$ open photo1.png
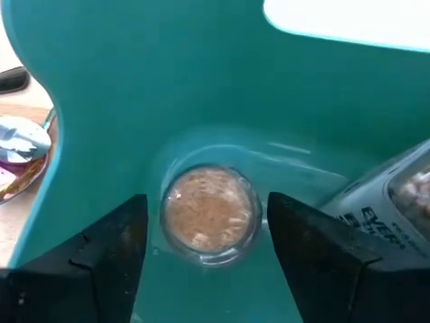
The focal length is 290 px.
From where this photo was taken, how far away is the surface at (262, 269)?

about 155 millimetres

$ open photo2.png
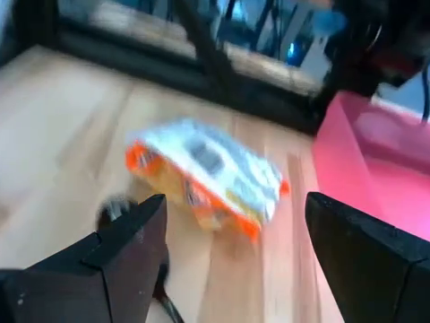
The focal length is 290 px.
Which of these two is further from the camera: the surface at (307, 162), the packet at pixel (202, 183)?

the surface at (307, 162)

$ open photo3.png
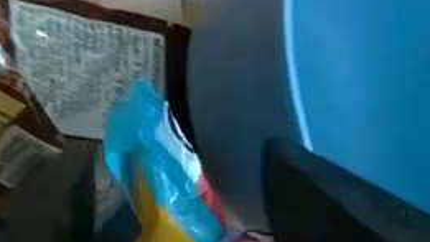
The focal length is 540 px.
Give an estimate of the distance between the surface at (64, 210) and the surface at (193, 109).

about 94 millimetres

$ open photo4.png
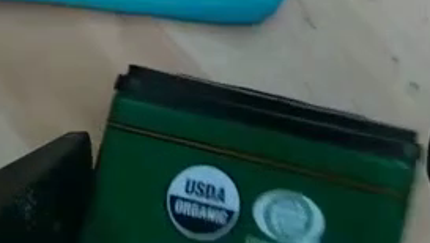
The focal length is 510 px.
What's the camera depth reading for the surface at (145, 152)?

about 96 millimetres

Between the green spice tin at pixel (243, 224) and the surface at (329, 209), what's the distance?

about 16 millimetres

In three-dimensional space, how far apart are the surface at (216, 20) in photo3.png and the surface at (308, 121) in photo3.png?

about 85 millimetres

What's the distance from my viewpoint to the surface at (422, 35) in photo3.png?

about 233 millimetres

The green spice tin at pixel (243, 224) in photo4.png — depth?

about 94 millimetres

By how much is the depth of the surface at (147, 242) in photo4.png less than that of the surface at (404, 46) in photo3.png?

139 millimetres

